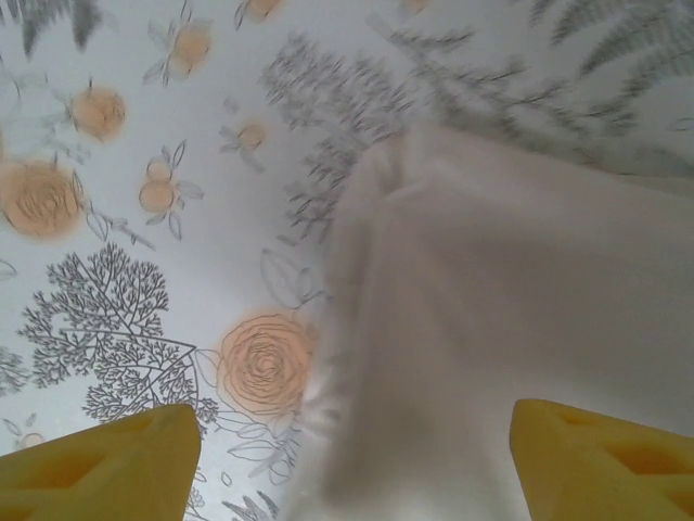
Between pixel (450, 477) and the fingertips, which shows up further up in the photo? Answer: the fingertips
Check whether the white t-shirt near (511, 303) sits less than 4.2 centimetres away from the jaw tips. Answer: no
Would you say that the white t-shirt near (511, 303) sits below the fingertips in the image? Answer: no
